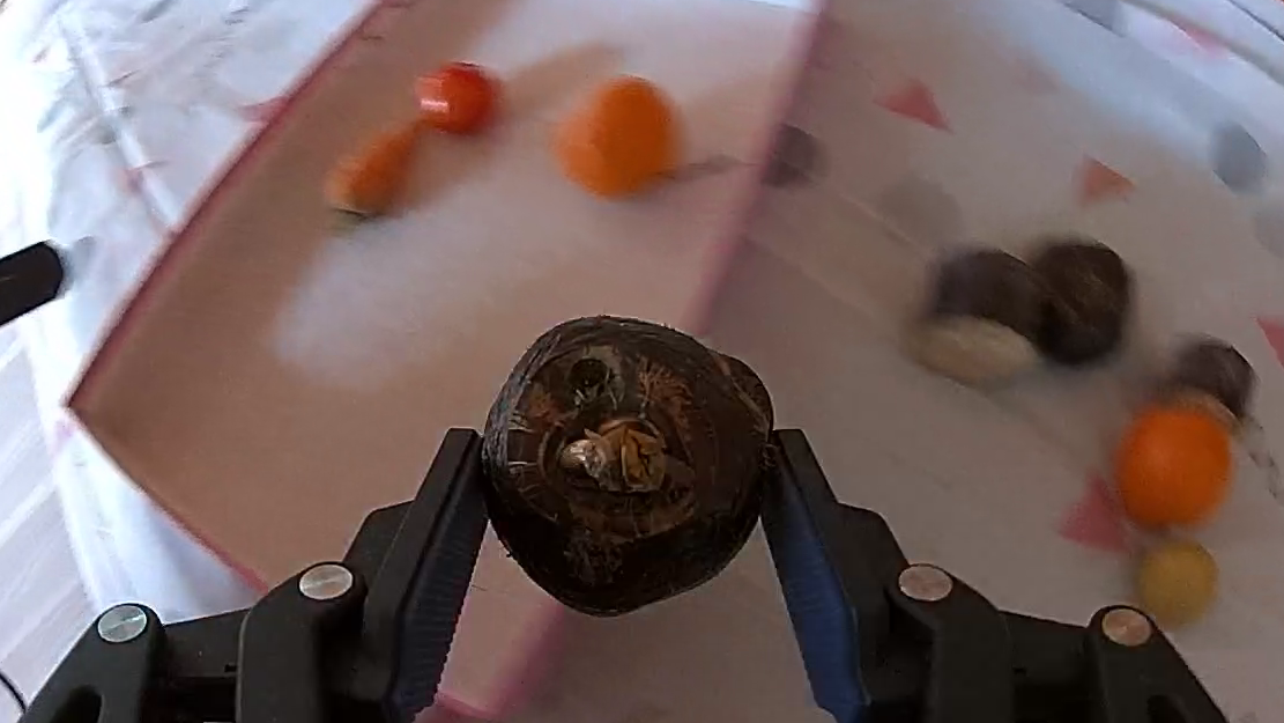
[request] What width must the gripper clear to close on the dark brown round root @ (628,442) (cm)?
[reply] 4.3 cm.
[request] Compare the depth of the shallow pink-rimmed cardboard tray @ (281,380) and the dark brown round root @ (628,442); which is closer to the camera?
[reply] The dark brown round root.
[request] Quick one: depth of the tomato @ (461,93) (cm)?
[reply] 25.7 cm.
